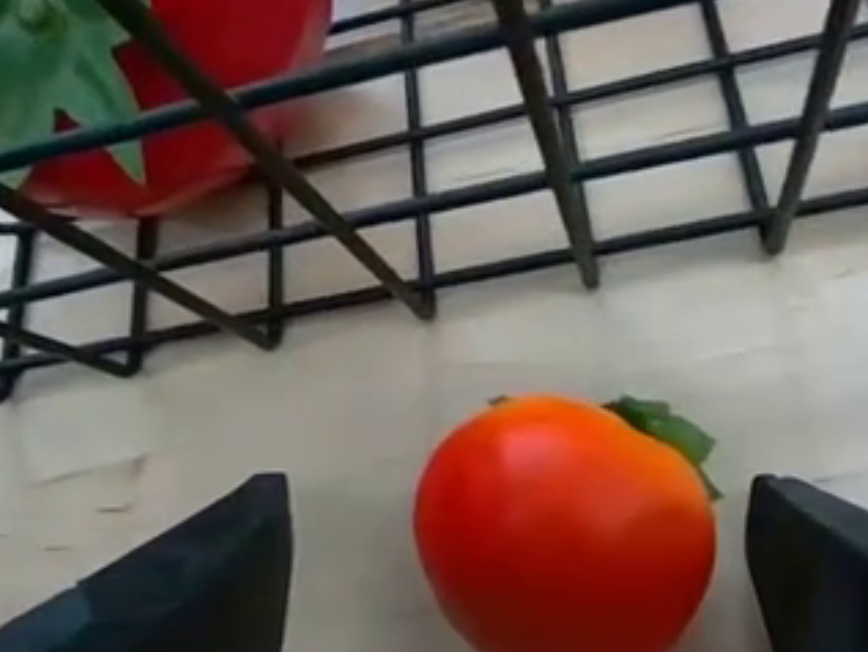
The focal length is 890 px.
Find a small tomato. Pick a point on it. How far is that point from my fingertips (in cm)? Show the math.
Where the fingertips would meet: pixel (525, 511), depth ≈ 11.0 cm
Small tomato: pixel (565, 535), depth ≈ 9.1 cm
Forward = object depth - fingertip depth = 9.1 - 11.0 = -1.9 cm
Right of the fingertips ≈ 0.2 cm
Down from the fingertips ≈ -0.1 cm
Total distance = sqrt(forward^2 + right^2 + down^2) = sqrt((-1.9)^2 + 0.2^2 + (-0.1)^2) = 1.9 cm
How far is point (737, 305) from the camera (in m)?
0.126
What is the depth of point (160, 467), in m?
0.139
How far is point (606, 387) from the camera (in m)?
0.126
